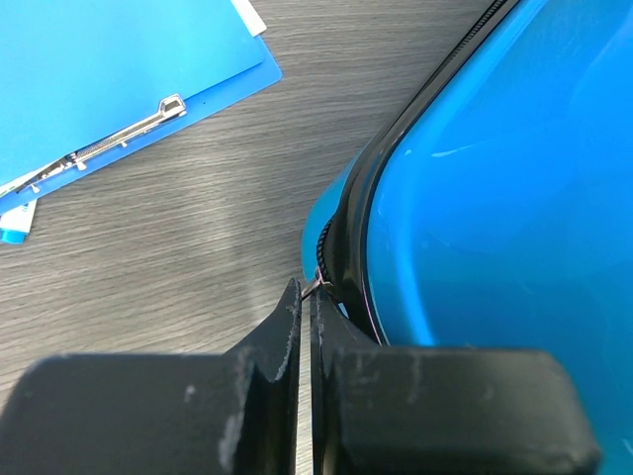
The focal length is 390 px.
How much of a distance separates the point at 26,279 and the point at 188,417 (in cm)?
22.2

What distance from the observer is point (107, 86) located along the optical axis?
0.208 metres

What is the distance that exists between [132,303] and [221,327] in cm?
5.1

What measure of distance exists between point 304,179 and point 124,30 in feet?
0.437

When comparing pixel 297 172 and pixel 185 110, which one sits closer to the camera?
pixel 185 110

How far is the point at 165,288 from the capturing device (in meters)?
0.222

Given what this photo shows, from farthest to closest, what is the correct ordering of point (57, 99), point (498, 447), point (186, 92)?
1. point (186, 92)
2. point (57, 99)
3. point (498, 447)

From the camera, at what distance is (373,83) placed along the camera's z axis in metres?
0.276

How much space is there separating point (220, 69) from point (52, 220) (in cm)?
12.8

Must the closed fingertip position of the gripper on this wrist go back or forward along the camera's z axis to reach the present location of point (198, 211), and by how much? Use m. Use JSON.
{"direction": "forward", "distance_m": 0.082}

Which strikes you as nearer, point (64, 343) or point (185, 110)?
point (64, 343)

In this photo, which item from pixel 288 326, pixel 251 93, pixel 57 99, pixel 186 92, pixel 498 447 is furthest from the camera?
pixel 251 93

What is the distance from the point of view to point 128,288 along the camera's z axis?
216mm

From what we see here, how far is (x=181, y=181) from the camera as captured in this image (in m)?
0.230

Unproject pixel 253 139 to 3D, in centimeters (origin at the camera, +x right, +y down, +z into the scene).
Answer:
(-4.0, -6.4, 24.5)

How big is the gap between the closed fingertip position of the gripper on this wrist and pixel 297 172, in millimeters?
121

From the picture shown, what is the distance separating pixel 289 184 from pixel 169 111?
8.2 centimetres

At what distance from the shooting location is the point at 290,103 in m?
0.255

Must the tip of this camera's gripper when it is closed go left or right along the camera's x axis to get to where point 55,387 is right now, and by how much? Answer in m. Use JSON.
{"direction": "left", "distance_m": 0.018}

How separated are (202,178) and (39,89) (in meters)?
0.091

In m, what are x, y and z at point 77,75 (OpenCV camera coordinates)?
(-0.128, -0.087, 0.204)

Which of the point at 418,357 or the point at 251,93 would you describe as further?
the point at 251,93

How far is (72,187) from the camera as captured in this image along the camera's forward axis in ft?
0.693

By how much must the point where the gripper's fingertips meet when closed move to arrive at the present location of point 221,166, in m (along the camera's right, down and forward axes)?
(-0.056, -0.063, 0.088)

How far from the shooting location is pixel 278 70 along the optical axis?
9.97 inches

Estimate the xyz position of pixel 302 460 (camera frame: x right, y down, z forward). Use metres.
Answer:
(-0.009, 0.136, 0.237)

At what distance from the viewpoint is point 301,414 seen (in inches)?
9.39
